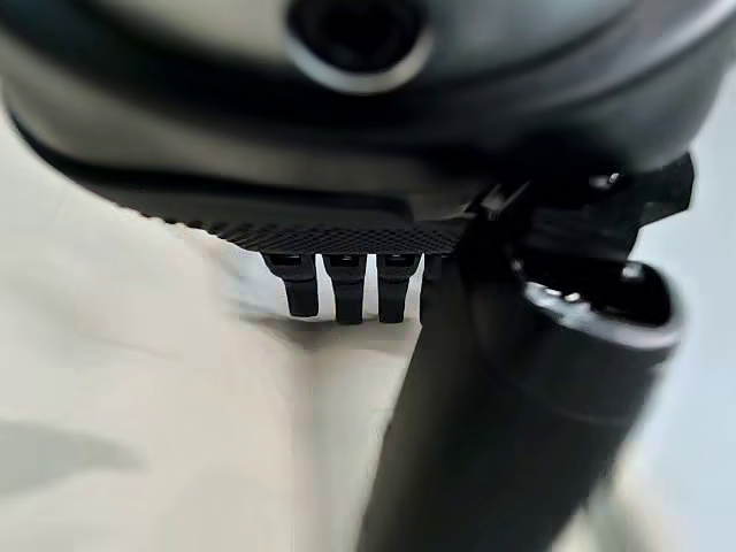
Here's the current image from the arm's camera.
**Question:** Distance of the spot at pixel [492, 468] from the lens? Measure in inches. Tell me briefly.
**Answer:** The spot at pixel [492, 468] sits 2.8 inches from the camera.

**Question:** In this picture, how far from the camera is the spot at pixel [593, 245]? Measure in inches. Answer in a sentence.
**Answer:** The spot at pixel [593, 245] has a depth from the camera of 2.5 inches.

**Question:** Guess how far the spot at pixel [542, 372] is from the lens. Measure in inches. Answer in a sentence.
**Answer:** The photo places the spot at pixel [542, 372] at a depth of 2.4 inches.

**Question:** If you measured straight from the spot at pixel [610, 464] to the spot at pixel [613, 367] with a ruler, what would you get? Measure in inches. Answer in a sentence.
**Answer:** A straight line from the spot at pixel [610, 464] to the spot at pixel [613, 367] would be 1.1 inches long.

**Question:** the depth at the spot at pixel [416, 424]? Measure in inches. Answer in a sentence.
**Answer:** The distance from the camera to the spot at pixel [416, 424] is 3.3 inches.

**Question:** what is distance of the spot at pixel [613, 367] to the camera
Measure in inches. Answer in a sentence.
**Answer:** The depth at the spot at pixel [613, 367] is 2.3 inches.

